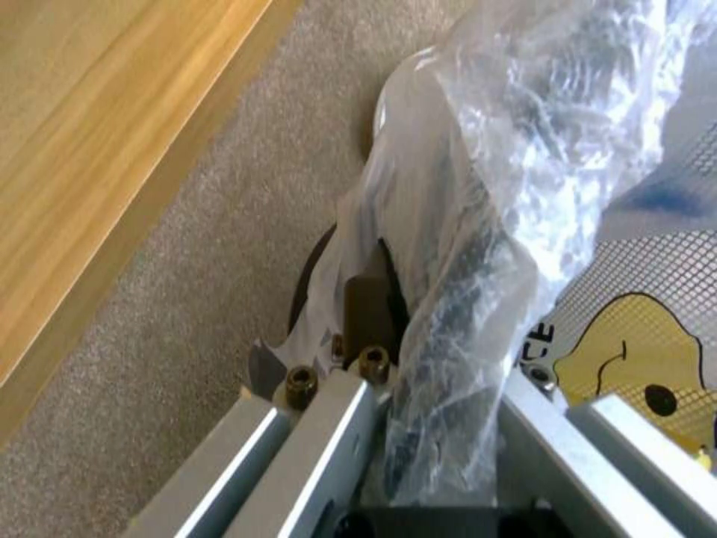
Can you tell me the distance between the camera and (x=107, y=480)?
306mm

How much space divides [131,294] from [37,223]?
4.11 inches

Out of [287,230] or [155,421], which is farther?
[287,230]

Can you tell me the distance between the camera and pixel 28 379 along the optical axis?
0.819ft

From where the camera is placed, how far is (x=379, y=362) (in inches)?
4.22

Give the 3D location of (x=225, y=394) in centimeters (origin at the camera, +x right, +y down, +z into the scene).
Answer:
(-12.6, 8.8, 34.7)

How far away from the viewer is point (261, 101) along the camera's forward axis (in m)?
0.39

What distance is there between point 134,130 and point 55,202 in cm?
6.1

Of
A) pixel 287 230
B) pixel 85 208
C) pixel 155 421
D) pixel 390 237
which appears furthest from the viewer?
pixel 287 230

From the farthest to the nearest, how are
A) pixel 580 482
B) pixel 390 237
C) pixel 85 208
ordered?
pixel 85 208 > pixel 390 237 > pixel 580 482

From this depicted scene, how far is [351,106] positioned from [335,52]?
5.3 cm

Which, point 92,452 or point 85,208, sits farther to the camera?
point 92,452

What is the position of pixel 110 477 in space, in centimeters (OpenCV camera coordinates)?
(-21.1, 13.1, 30.6)

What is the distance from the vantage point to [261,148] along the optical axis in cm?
38.7

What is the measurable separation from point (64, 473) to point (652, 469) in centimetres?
38.6

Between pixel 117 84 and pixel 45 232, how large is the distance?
0.296ft

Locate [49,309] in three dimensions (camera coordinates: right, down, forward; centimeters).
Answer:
(-19.6, 1.8, 22.8)

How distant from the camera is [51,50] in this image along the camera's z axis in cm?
24.3

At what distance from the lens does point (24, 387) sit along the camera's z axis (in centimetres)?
24.9

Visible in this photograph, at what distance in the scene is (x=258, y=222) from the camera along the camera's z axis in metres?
0.38

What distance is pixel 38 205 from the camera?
0.758ft

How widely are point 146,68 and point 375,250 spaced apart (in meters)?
0.23
